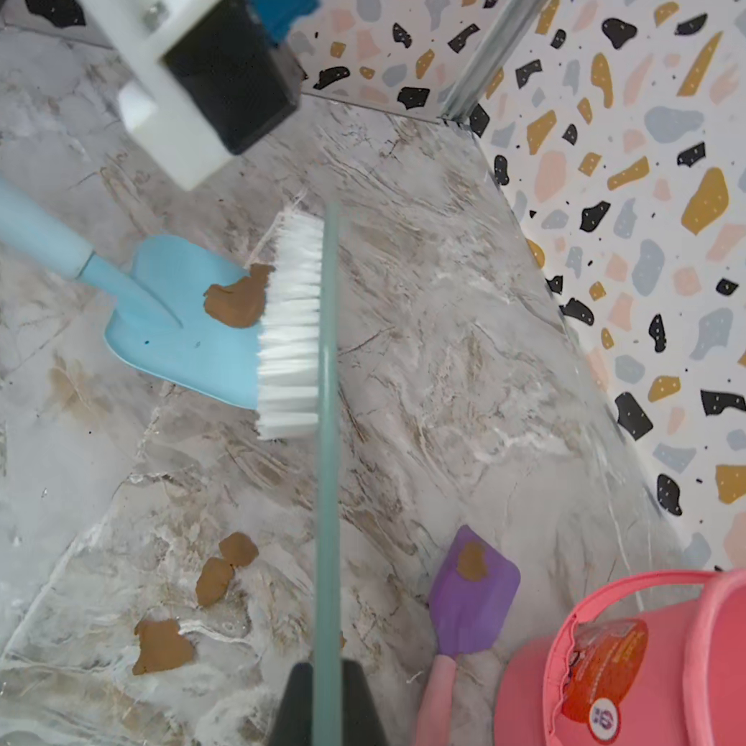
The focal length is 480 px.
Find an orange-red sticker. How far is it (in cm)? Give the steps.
Position in the image: (607, 650)
Endpoints: (589, 728), (616, 620)
Size in pixels = sqrt((616 - 589)^2 + (728 - 620)^2) = 111 px
Actual size ≈ 6.8 cm
Depth = focal length * actual size / size in pixels = 480 * 6.8 / 111 = 29.4 cm
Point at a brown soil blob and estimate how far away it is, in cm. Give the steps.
Position in the image: (167, 650)
Endpoints: (140, 647), (192, 645)
Size in pixels = sqrt((192 - 140)^2 + (647 - 645)^2) = 52 px
Actual size ≈ 3.1 cm
Depth = focal length * actual size / size in pixels = 480 * 3.1 / 52 = 28.6 cm
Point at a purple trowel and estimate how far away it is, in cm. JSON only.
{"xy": [473, 590], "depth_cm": 40.4}
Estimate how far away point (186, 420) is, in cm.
37.3
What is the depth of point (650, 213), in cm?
58.8
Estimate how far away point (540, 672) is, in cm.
35.6
